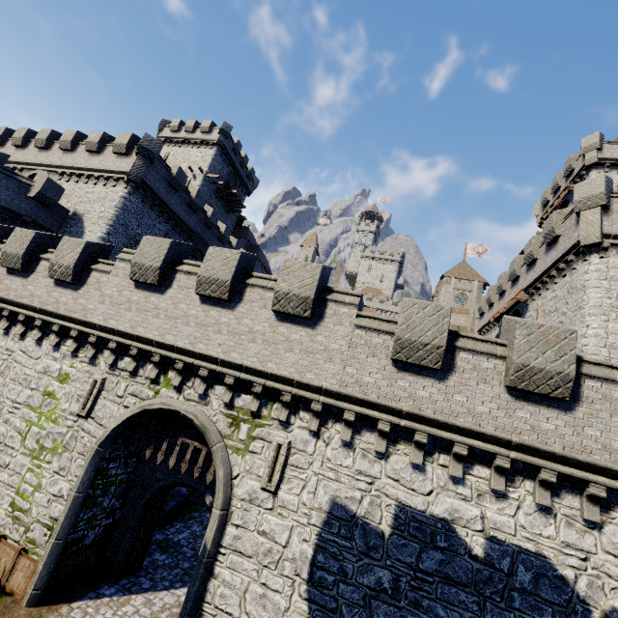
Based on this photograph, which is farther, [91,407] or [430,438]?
[91,407]

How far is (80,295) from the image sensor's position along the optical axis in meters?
12.4

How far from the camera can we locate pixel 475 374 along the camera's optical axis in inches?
335

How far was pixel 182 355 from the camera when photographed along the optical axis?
1070 centimetres

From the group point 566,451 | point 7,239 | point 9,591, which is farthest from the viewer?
point 7,239

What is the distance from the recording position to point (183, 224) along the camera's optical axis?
1164 inches

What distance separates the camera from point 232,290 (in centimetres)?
1073

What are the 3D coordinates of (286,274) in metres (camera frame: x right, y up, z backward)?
(-0.75, 1.13, -10.16)

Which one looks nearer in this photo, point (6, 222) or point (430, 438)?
point (430, 438)

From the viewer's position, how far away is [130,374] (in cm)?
1129

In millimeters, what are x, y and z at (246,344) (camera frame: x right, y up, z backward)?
(-2055, -1163, -10195)

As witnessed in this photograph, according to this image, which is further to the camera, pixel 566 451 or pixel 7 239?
pixel 7 239

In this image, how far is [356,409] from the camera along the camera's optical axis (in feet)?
29.2

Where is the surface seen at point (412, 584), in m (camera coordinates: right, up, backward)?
(2.58, -6.86, -7.69)

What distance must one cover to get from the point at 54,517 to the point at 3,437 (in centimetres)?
396

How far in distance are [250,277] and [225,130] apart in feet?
126

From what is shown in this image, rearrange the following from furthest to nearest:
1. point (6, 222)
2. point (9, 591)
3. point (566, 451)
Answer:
point (6, 222) → point (9, 591) → point (566, 451)

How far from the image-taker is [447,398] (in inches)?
333

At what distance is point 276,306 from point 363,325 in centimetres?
285

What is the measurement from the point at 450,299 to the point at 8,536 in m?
51.7

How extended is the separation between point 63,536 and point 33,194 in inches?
880

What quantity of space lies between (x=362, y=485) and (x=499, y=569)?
3.58 m

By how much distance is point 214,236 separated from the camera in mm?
34312
